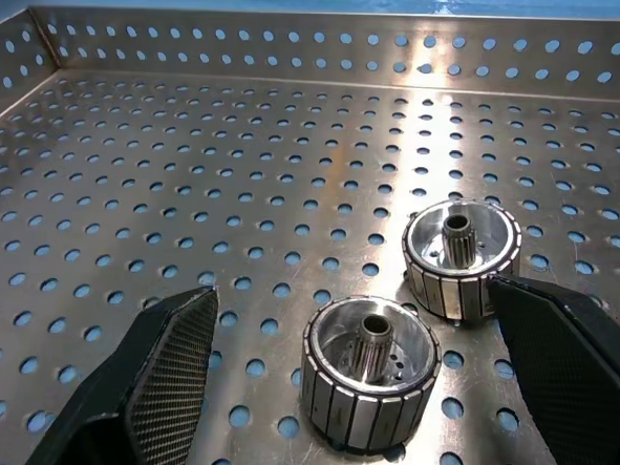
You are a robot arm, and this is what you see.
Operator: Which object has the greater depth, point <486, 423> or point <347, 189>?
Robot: point <347, 189>
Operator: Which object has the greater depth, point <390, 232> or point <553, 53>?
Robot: point <553, 53>
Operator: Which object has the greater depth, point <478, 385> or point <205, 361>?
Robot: point <478, 385>
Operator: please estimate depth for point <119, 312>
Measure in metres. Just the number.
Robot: 0.152
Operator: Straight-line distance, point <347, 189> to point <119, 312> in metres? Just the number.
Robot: 0.107
